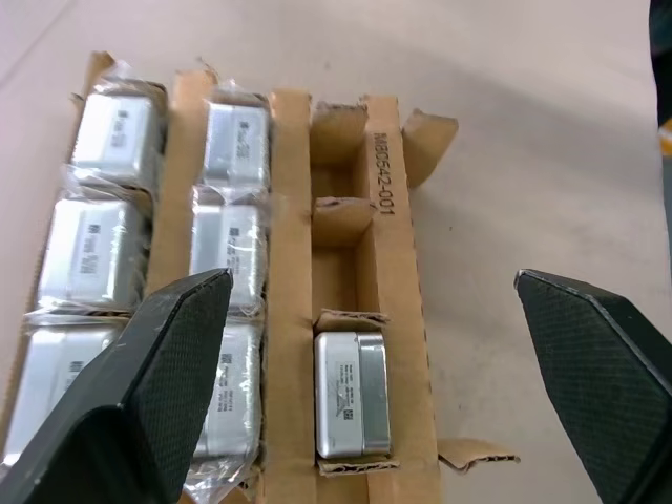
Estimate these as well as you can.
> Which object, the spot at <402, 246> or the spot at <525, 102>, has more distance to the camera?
spot at <525, 102>
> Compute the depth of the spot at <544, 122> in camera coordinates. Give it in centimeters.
26.5
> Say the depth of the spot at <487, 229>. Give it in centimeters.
22.3
